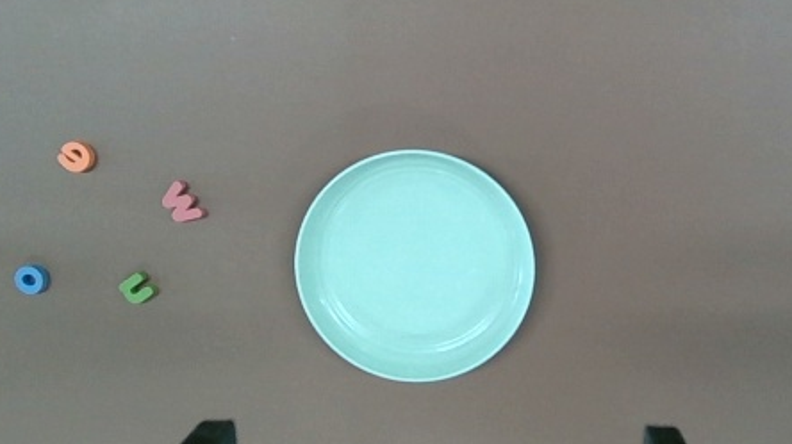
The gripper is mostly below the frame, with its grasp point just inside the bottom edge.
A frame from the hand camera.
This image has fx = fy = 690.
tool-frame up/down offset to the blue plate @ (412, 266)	5.5 centimetres down
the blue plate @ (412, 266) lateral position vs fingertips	5.2 centimetres left
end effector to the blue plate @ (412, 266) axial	42.4 centimetres
